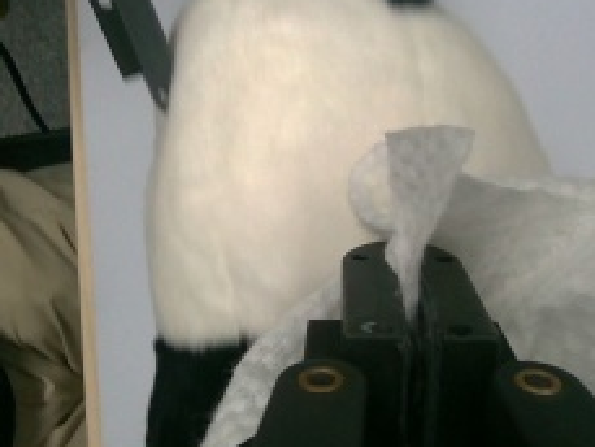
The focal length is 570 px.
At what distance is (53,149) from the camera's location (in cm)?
52.6

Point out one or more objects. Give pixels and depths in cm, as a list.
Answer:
- white fur (310, 118): 12.3 cm
- white wet wipe (515, 248): 11.3 cm

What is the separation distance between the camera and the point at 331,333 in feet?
0.289

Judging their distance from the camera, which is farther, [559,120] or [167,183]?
[559,120]

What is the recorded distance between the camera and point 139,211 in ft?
0.938

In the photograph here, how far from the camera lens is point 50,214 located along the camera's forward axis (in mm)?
399

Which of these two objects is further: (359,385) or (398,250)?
(398,250)

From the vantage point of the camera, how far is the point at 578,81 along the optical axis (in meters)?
0.285

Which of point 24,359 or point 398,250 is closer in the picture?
point 398,250

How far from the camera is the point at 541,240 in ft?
0.364

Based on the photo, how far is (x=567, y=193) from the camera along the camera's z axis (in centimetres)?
11.0

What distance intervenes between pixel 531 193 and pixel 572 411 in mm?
57

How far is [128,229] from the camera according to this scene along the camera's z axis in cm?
28.3

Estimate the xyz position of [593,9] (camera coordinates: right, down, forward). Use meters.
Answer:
(0.161, -0.117, 0.299)

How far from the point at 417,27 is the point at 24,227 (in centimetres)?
34.0

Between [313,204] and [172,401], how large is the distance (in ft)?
0.195

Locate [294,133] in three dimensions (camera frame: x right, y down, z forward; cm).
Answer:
(0.0, -1.9, 12.4)

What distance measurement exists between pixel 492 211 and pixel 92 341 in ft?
0.715
